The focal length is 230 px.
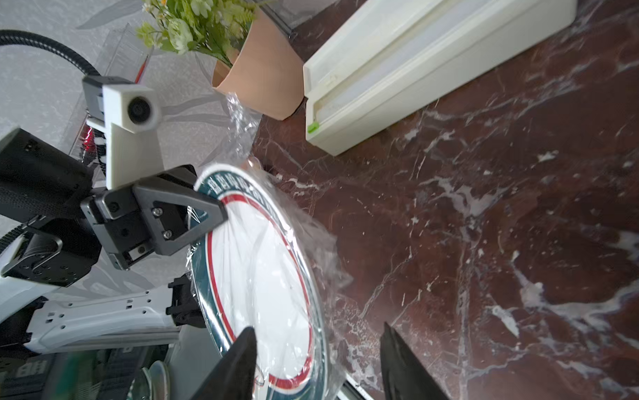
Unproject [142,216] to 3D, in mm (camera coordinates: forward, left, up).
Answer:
(204, 156, -14)

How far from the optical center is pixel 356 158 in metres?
0.43

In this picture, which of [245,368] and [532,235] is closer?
[245,368]

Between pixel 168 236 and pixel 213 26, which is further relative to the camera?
pixel 213 26

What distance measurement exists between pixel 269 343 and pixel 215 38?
56.0cm

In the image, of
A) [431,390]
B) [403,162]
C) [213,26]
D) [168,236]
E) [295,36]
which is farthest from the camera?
[295,36]

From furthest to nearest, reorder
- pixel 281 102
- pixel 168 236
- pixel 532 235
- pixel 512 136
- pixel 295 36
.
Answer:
pixel 295 36, pixel 281 102, pixel 512 136, pixel 532 235, pixel 168 236

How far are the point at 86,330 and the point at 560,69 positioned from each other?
72.7 cm

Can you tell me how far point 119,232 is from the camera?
0.19m

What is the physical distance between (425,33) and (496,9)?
0.264 ft

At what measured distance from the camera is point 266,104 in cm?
58.4

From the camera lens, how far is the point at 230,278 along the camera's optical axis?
0.21m

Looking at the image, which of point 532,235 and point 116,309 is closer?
point 532,235

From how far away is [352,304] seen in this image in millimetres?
351

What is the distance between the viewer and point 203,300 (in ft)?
0.76

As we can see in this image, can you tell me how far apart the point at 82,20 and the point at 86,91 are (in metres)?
0.59

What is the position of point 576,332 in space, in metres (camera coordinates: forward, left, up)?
(0.198, -0.215, -0.103)

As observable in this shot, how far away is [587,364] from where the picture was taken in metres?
0.19

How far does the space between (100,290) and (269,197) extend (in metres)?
0.80

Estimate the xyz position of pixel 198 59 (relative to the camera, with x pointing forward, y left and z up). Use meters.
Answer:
(0.690, 0.357, 0.384)

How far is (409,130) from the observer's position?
365 mm

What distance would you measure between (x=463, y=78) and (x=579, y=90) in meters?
0.11

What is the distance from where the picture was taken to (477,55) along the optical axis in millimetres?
285
